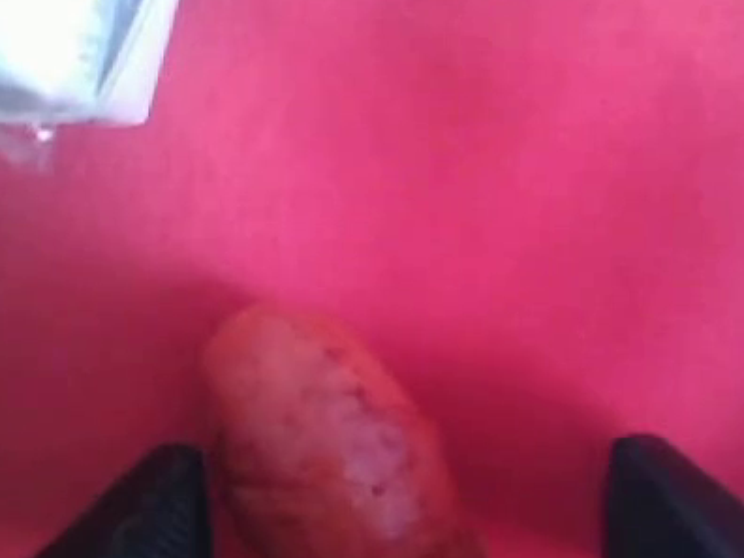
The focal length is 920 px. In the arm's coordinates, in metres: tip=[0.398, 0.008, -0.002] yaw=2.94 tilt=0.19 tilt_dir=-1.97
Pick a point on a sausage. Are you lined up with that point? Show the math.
Sausage: at (342, 496)
Spot straight below the gripper: (406, 510)
Error right in the picture ≈ -0.008 m
Error up in the picture ≈ 0.008 m
Picture right, in the arm's axes = (cos(yaw), sin(yaw)) = (cos(2.94), sin(2.94)) = (-0.980, 0.200)
Picture up, in the arm's axes = (-sin(yaw), cos(yaw)) = (-0.200, -0.980)
Move = error right * picture right + error up * picture up = -0.008 * (-0.980, 0.200) + 0.008 * (-0.200, -0.980) = (0.006, -0.009) m
Goal = tip + move = (0.398, 0.008) + (0.006, -0.009) = (0.404, -0.001) m
Length of the move = sqrt(0.006^2 + (-0.009)^2) = 0.011 m
Lined up (within 0.02 m)? 0.011 < 0.02, so yes
